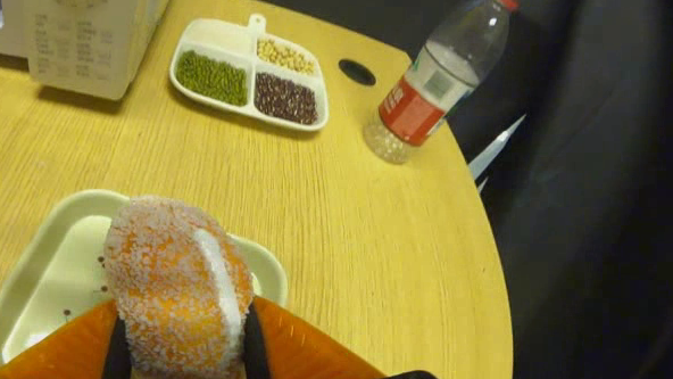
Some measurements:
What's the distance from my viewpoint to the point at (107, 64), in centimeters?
20 centimeters
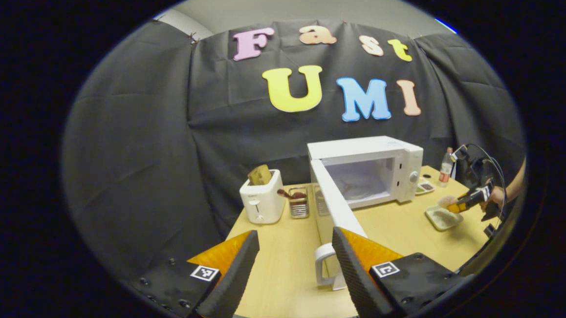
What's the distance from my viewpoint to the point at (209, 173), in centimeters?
91 centimeters
